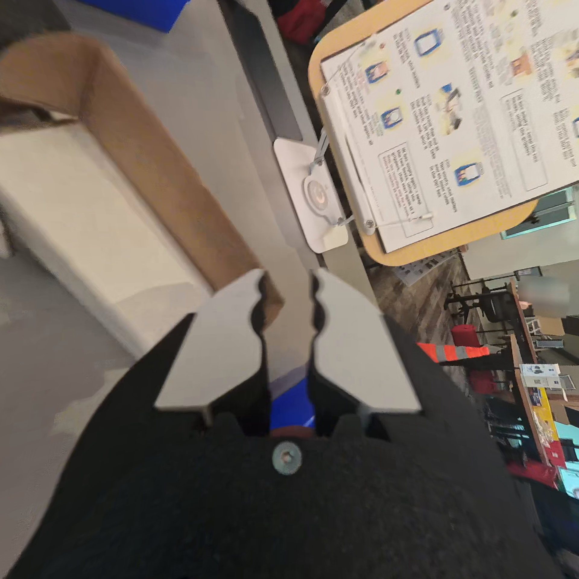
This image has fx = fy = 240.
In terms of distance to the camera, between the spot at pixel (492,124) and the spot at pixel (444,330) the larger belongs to the spot at pixel (444,330).
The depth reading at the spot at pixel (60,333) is 19.4 cm.
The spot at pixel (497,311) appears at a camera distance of 380.0 cm.
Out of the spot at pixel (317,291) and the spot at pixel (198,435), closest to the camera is the spot at pixel (198,435).
